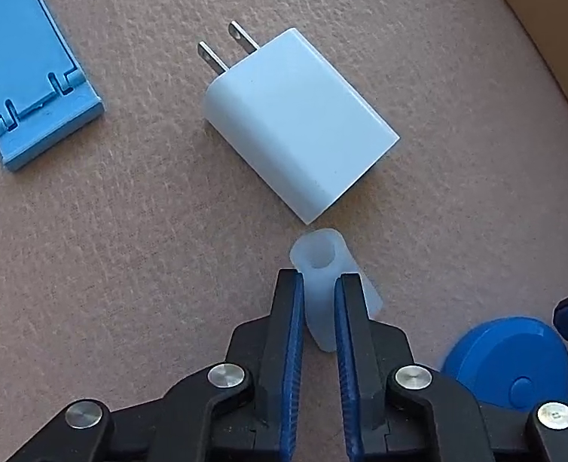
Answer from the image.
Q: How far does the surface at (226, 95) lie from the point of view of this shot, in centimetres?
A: The depth is 11.9 centimetres.
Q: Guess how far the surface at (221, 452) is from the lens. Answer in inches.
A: Close to 2.9 inches.
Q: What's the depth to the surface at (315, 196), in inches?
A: Close to 4.7 inches.
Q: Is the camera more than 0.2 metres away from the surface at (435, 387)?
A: nope
